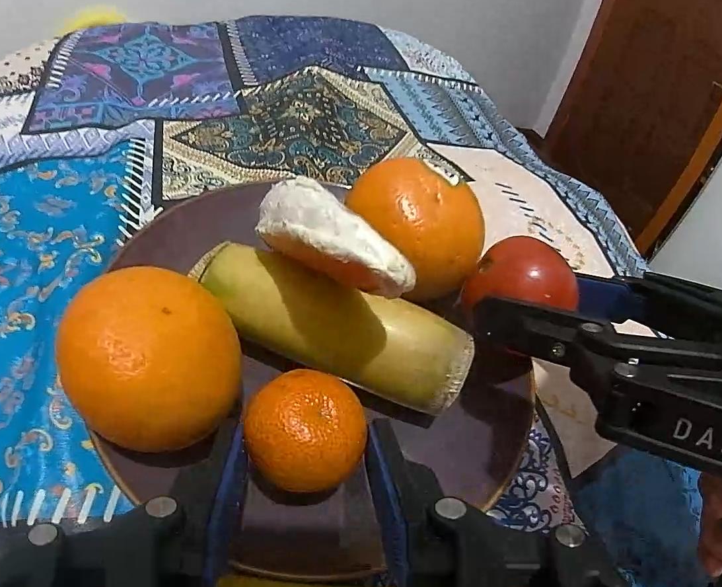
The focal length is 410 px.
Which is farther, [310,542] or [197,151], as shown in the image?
[197,151]

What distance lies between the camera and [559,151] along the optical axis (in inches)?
74.62

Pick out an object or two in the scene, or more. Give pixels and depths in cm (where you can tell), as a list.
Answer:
- dark plate [478,450]: 15.0 cm
- tomato [518,274]: 15.0 cm
- wooden door [670,67]
- small mandarin [305,430]: 10.1 cm
- peeled fruit segment [330,242]: 11.1 cm

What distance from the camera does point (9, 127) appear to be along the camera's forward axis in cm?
22.5

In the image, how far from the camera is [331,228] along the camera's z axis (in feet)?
0.37

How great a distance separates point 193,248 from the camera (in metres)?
0.18

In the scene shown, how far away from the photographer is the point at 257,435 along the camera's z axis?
10.2 cm

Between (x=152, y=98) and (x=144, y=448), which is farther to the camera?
(x=152, y=98)

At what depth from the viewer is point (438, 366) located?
0.14 metres

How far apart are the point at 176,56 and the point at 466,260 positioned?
0.40 m

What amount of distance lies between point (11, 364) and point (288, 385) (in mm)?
128

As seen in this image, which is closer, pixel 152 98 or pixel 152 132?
pixel 152 132

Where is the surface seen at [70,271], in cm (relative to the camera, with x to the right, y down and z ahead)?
(-13.6, -1.3, 15.6)

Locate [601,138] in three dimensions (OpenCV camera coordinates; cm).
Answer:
(120.4, -77.6, 165.1)

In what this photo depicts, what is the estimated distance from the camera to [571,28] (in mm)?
1536

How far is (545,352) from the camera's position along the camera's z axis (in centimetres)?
12.3

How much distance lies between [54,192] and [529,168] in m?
0.41

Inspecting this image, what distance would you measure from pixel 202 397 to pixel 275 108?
27.9 centimetres
